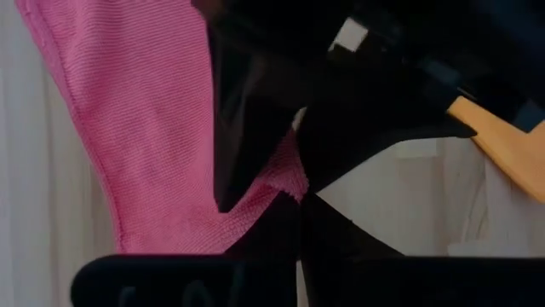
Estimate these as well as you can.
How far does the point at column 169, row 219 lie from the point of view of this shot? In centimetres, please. It's roughly 15.6 cm from the lens.
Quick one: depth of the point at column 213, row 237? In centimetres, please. Roughly 14.2 cm from the viewpoint.
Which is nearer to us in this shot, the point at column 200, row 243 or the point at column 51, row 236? The point at column 200, row 243 is closer.
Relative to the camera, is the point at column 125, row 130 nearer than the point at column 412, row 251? yes
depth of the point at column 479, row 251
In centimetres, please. The camera is 24.8 cm from the point at column 479, row 251.
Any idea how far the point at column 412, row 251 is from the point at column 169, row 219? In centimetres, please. 19.7 cm or so.
